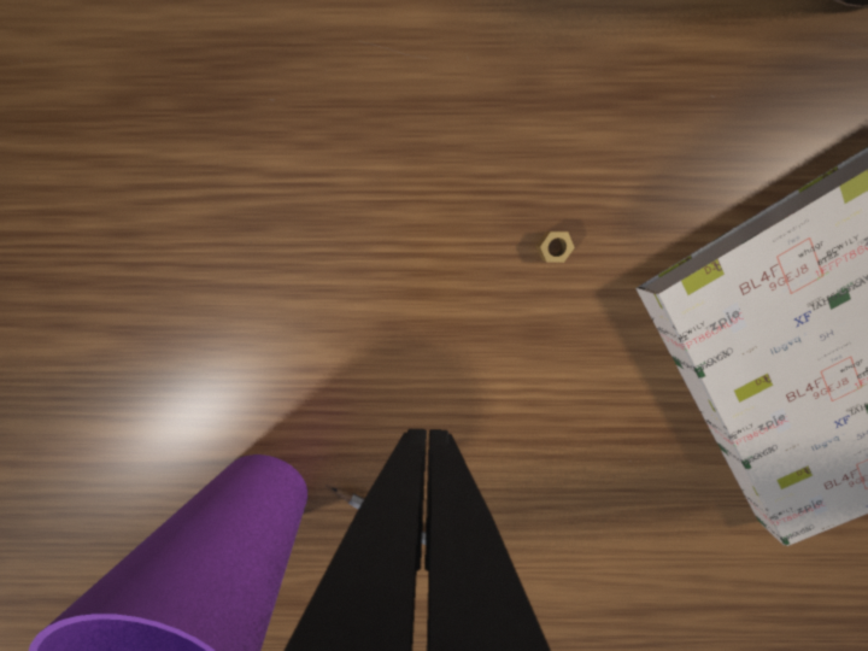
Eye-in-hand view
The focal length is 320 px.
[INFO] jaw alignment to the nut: right: 7 cm; up: 6 cm
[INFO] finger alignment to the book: right: 20 cm; up: 1 cm
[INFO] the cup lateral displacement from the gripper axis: left: 11 cm
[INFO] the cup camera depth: 15 cm
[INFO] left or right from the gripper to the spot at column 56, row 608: left
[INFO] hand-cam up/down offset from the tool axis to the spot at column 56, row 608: down: 25 cm
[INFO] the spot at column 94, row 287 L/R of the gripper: left
